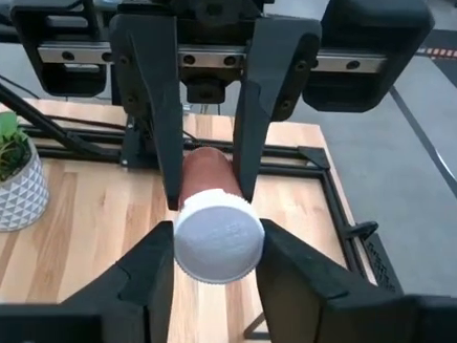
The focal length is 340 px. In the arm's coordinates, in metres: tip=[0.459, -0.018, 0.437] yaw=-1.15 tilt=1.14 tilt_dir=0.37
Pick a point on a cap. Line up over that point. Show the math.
Cap: at (218, 237)
Where the gripper would land: (212, 236)
Error right in the image ≈ -0.001 m
Error up in the image ≈ -0.009 m
Image right, in the arm's axes = (cos(yaw), sin(yaw)) = (cos(-1.15), sin(-1.15)) = (0.408, -0.913)
Image up, in the arm's axes = (-sin(yaw), cos(yaw)) = (0.913, 0.408)
Move = error right × image right + error up × image up = -0.001 × (0.408, -0.913) + (-0.009) × (0.913, 0.408) = (-0.009, -0.003) m
New position = tip + move = (0.459, -0.018) + (-0.009, -0.003) = (0.450, -0.021) m
Distance to move = √((-0.009)² + (-0.003)²) = 0.009 m
Lined up before moving (within 0.02 m)? 0.009 < 0.02, so yes
